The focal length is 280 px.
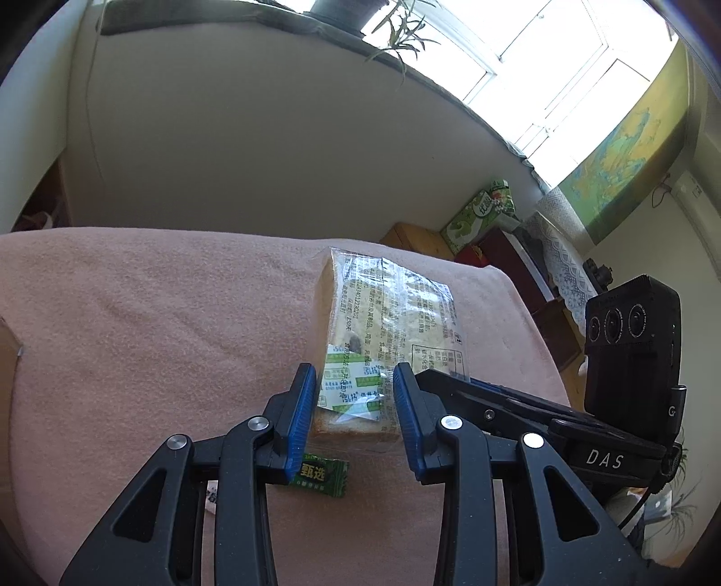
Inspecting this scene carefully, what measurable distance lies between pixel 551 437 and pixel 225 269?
21.4 cm

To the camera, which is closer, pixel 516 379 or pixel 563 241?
pixel 516 379

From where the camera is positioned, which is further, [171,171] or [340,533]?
[171,171]

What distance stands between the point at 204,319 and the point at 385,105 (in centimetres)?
57.0

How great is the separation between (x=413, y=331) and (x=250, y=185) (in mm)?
558

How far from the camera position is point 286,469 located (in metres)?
0.062

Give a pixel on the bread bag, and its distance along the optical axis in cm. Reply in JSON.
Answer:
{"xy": [387, 315], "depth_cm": 14.1}

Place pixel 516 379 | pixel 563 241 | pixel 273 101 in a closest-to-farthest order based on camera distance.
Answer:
pixel 516 379 < pixel 273 101 < pixel 563 241

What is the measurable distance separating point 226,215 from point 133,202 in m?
0.237

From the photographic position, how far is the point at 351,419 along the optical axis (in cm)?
10.6

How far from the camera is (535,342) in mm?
361

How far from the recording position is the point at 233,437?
0.221 feet

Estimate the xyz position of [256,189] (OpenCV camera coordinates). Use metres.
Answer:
(-0.223, -0.250, 0.566)

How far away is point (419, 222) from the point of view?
2.950ft

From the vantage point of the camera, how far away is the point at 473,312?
318mm

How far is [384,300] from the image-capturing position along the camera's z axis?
0.478ft

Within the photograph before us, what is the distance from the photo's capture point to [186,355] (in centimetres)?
14.1

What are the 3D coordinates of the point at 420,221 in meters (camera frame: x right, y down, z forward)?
(0.218, -0.262, 0.888)
